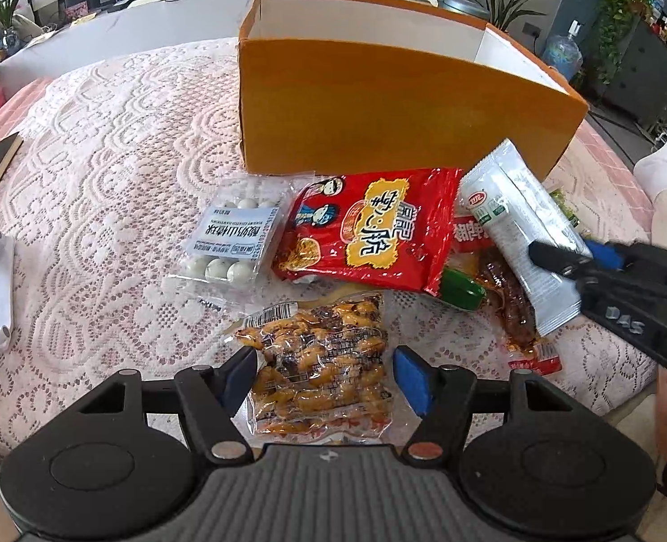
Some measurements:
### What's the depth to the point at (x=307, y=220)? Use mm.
approximately 208 millimetres

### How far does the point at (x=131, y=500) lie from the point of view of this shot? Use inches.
approximately 1.6 inches

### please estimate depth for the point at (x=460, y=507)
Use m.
approximately 0.047 metres

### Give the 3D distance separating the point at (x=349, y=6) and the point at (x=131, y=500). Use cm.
approximately 43.0 centimetres

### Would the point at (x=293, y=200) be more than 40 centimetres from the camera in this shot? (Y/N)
N

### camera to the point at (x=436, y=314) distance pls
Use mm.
approximately 209 millimetres

